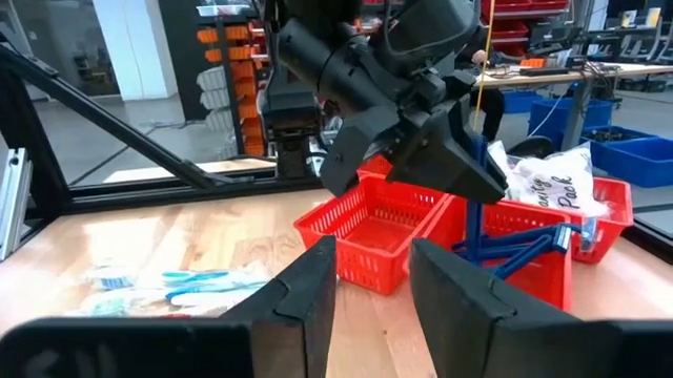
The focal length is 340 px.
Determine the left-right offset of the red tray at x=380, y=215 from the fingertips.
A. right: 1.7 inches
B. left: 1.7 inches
A

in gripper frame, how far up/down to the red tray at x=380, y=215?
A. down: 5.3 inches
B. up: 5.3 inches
A

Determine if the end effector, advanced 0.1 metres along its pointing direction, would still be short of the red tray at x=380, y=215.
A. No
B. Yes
B

